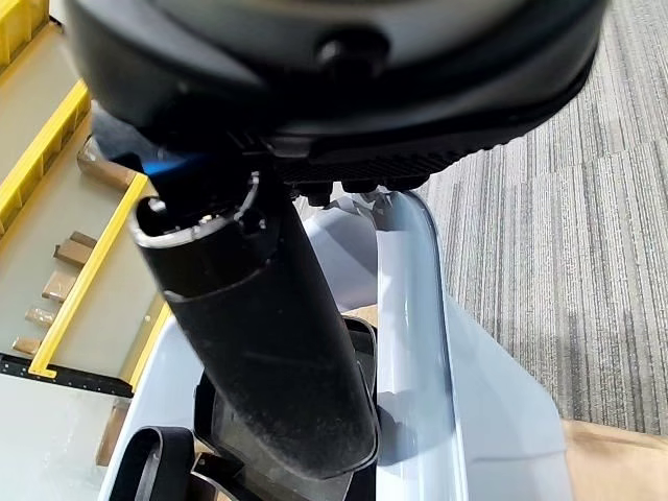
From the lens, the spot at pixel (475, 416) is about 158 millimetres away.
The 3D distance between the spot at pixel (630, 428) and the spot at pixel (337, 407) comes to 543 millimetres.
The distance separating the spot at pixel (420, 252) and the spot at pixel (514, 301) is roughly 542 millimetres.
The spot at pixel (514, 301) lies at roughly 591 millimetres from the camera.
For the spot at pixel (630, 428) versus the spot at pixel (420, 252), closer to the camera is the spot at pixel (420, 252).
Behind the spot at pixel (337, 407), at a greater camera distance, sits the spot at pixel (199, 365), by 306 millimetres.
